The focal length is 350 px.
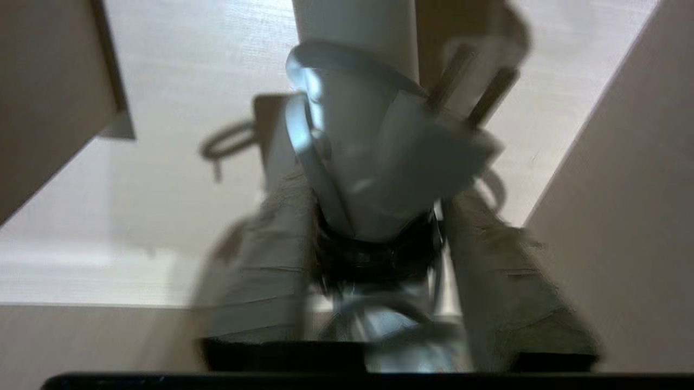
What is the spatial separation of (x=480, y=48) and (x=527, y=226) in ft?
0.407

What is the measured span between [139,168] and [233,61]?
80 mm

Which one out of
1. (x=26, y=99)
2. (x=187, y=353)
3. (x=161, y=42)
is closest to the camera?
(x=26, y=99)

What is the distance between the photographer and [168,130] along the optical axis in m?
0.173

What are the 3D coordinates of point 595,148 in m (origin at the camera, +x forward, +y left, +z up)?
(0.183, -0.129, 0.025)

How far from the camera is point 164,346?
0.809 feet

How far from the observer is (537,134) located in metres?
0.191

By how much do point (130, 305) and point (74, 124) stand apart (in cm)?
16.5

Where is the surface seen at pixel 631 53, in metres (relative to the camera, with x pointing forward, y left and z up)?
(0.162, -0.133, 0.067)

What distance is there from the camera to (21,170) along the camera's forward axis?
12.2 cm

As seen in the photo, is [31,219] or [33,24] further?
[31,219]

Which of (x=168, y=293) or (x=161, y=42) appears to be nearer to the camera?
(x=161, y=42)

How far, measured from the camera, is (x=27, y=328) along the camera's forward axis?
0.789 feet

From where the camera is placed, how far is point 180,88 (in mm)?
161

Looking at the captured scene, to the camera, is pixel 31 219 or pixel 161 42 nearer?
pixel 161 42

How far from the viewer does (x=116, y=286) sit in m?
0.242

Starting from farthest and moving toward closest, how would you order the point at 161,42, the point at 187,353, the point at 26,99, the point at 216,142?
the point at 187,353
the point at 216,142
the point at 161,42
the point at 26,99

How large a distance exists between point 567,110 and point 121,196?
0.247m

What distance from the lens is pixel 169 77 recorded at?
0.158m

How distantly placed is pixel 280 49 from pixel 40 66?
0.288 ft

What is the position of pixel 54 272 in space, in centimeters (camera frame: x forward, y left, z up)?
(22.8, 19.4, -5.0)

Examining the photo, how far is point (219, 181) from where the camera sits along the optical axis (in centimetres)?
19.5

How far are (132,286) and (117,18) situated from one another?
7.00 inches
